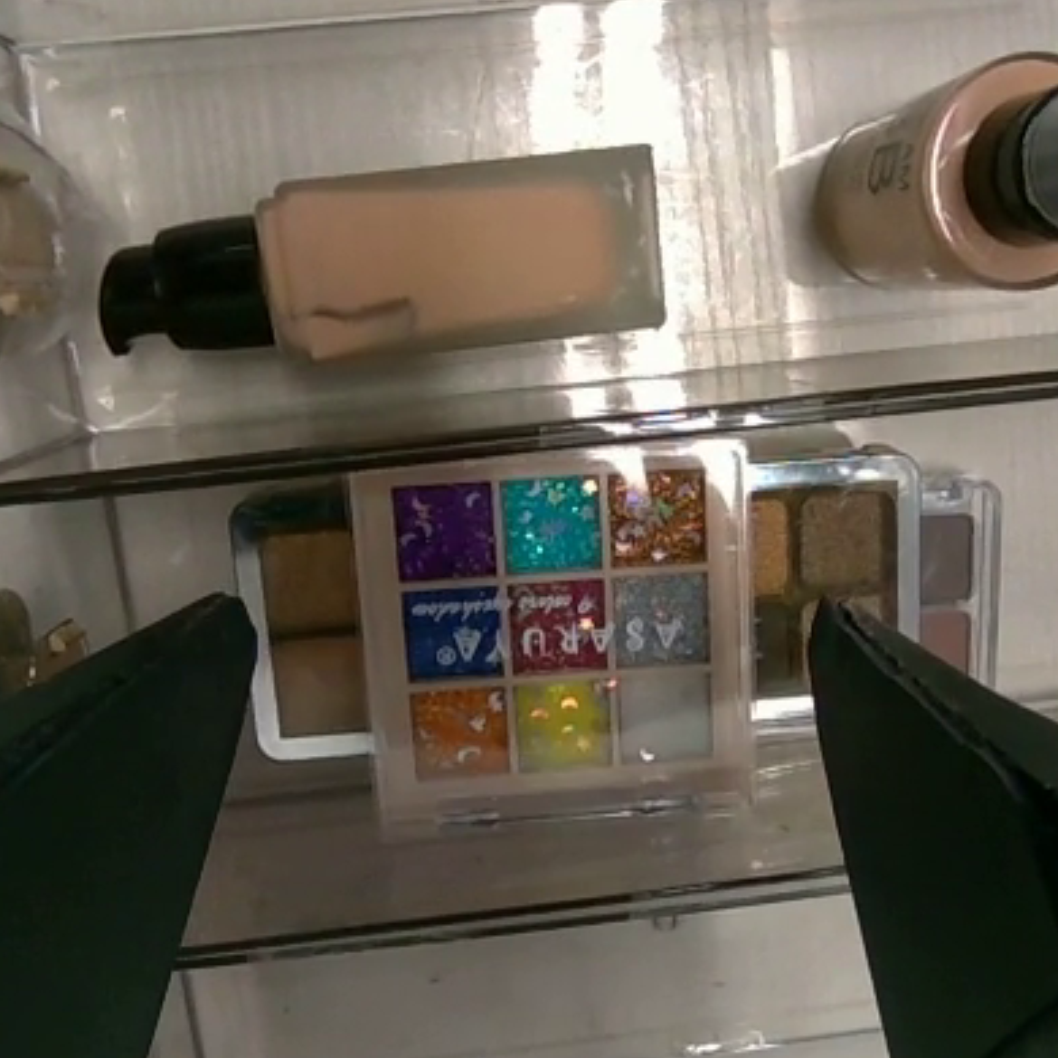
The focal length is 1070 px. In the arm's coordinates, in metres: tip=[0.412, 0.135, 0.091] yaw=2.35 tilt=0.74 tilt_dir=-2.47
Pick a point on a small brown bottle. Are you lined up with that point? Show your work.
Small brown bottle: at (996, 180)
Where the gripper would land if lowered vertically: (514, 563)
Gap right in the picture ~ 0.070 m
Gap up in the picture ~ 0.063 m
Picture right, in the arm's axes = (cos(yaw), sin(yaw)) = (cos(2.35), sin(2.35)) = (-0.703, 0.711)
Picture up, in the arm's axes = (-sin(yaw), cos(yaw)) = (-0.711, -0.703)
Move = gap right * picture right + gap up * picture up = 0.070 * (-0.703, 0.711) + 0.063 * (-0.711, -0.703) = (-0.094, 0.005) m
Target = tip + move = (0.412, 0.135) + (-0.094, 0.005) = (0.318, 0.140) m
Length of the move = sqrt((-0.094)**2 + 0.005**2) = 0.094 m
Lined up (within 0.02 m)? 0.094 >= 0.02, so no
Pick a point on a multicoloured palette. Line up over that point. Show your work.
Multicoloured palette: at (557, 619)
Where the gripper would land if lowered vertically: (514, 563)
Gap right in the picture ~ 0.007 m
Gap up in the picture ~ -0.011 m
Picture right, in the arm's axes = (cos(yaw), sin(yaw)) = (cos(2.35), sin(2.35)) = (-0.703, 0.711)
Picture up, in the arm's axes = (-sin(yaw), cos(yaw)) = (-0.711, -0.703)
Move = gap right * picture right + gap up * picture up = 0.007 * (-0.703, 0.711) + (-0.011) * (-0.711, -0.703) = (0.003, 0.013) m
Target = tip + move = (0.412, 0.135) + (0.003, 0.013) = (0.415, 0.148) m
Length of the move = sqrt(0.003**2 + 0.013**2) = 0.013 m
Lined up already (within 0.02 m)? 0.013 < 0.02, so yes
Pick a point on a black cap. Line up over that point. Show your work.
Black cap: at (188, 286)
Where the gripper would land if lowered vertically: (514, 563)
Gap right in the picture ~ -0.058 m
Gap up in the picture ~ 0.048 m
Picture right, in the arm's axes = (cos(yaw), sin(yaw)) = (cos(2.35), sin(2.35)) = (-0.703, 0.711)
Picture up, in the arm's axes = (-sin(yaw), cos(yaw)) = (-0.711, -0.703)
Move = gap right * picture right + gap up * picture up = -0.058 * (-0.703, 0.711) + 0.048 * (-0.711, -0.703) = (0.007, -0.075) m
Target = tip + move = (0.412, 0.135) + (0.007, -0.075) = (0.419, 0.060) m
Length of the move = sqrt(0.007**2 + (-0.075)**2) = 0.075 m
Lined up already (within 0.02 m)? 0.075 >= 0.02, so no
